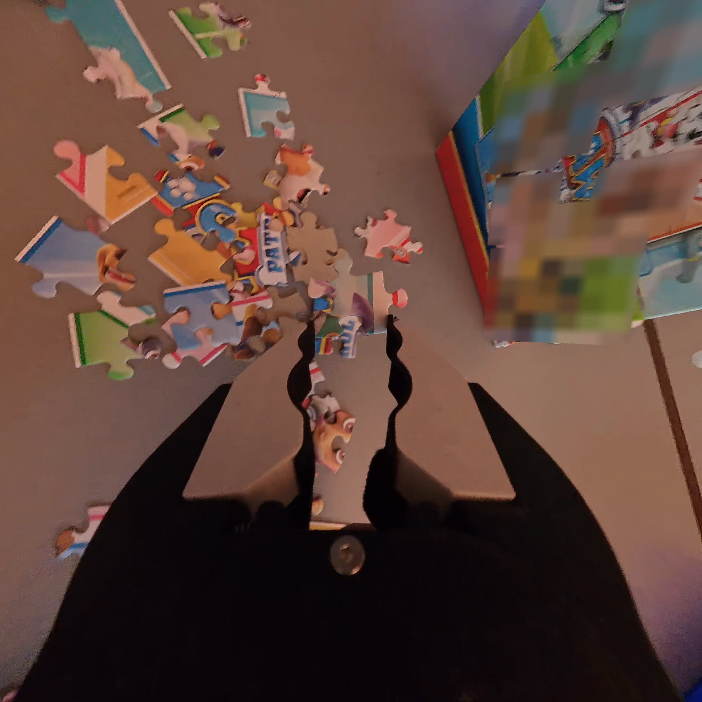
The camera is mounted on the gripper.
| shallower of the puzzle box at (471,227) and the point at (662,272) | the point at (662,272) |
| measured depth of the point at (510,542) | 5.5 cm |
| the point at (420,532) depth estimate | 5.3 cm |
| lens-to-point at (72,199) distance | 16.9 cm |
